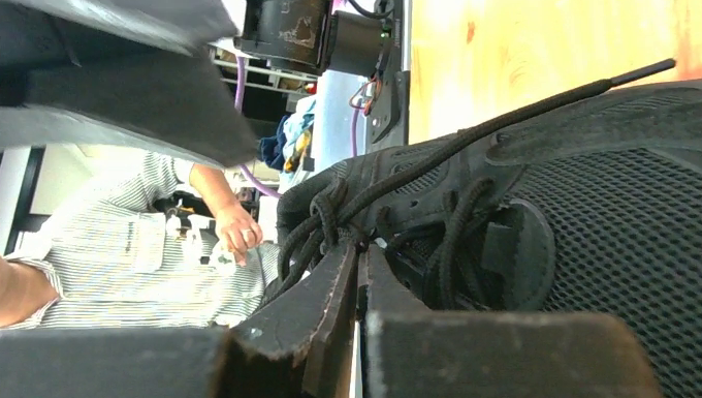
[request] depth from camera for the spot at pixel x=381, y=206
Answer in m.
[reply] 0.165m.
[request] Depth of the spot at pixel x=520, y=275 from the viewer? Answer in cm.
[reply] 10.7cm.
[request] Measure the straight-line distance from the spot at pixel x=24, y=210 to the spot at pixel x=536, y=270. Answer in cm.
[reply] 423.8cm.
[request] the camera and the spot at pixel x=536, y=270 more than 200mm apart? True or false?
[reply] False.
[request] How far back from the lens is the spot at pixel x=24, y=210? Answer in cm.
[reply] 350.1cm.
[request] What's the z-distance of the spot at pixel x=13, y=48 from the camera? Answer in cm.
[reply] 16.6cm.
